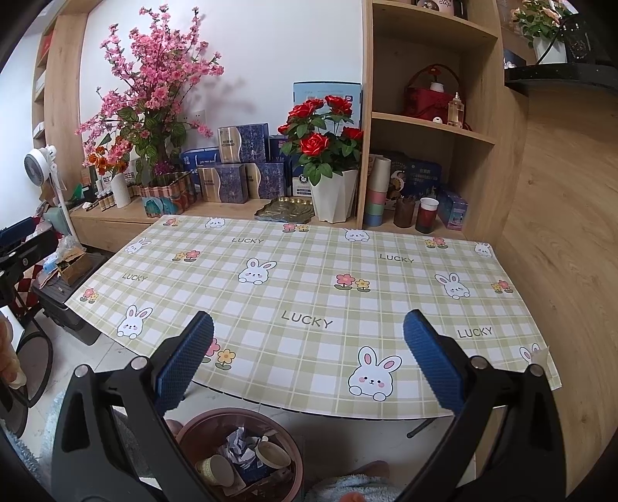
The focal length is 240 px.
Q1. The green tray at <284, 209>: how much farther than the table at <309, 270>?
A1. 36.7 cm

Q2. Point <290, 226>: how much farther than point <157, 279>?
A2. 22.8 cm

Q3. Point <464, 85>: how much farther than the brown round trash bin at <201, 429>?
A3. 26.0 cm

